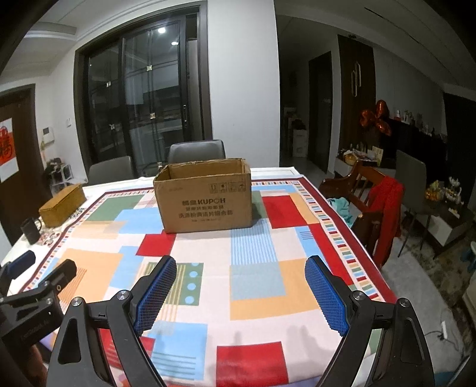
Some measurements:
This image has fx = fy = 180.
Is the small tan box near [199, 195] more than 10 centimetres in width? (yes/no)
yes
Which object lies further away from the lens, the small tan box near [199, 195] or the colourful patterned cloth? Reply in plain English.
Looking at the small tan box near [199, 195] and the colourful patterned cloth, the one further back is the small tan box.
Say the depth of the red garment. Measure in centimetres. Reply in plain English.
The red garment is at a depth of 57.9 centimetres.
